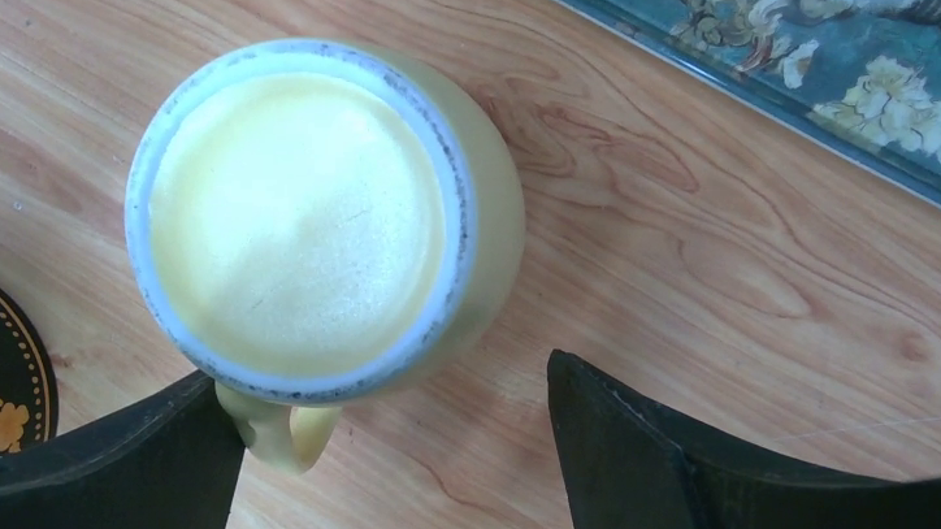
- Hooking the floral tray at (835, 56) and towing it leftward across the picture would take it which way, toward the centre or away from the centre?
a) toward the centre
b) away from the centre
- a) toward the centre
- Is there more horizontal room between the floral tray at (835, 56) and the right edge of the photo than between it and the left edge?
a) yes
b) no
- b) no
